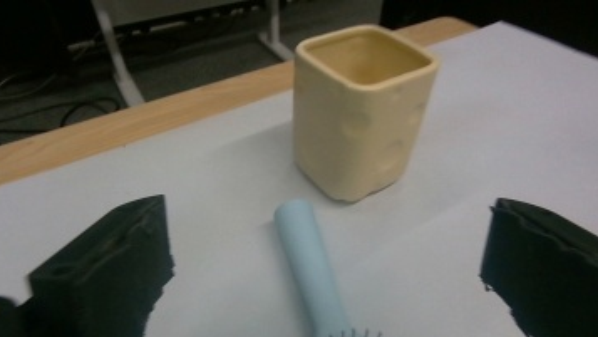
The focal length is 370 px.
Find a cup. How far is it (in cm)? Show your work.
Pixel: (366, 72)
Edge pixels: (325, 194), (376, 27)
Span in the image = sqrt((376 - 325)^2 + (194 - 27)^2) = 175 px
Actual span ≈ 13.9 cm
Distance from the camera = focal length * actual span / span in the image = 370 * 13.9 / 175 = 29.4 cm
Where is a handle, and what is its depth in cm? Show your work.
Pixel: (293, 217)
Edge pixels: (289, 201), (331, 333)
Span in the image = sqrt((331 - 289)^2 + (333 - 201)^2) = 139 px
Actual span ≈ 9.9 cm
Distance from the camera = focal length * actual span / span in the image = 370 * 9.9 / 139 = 26.4 cm
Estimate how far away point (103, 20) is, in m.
1.44
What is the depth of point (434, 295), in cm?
25.5
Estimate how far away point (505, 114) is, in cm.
40.7
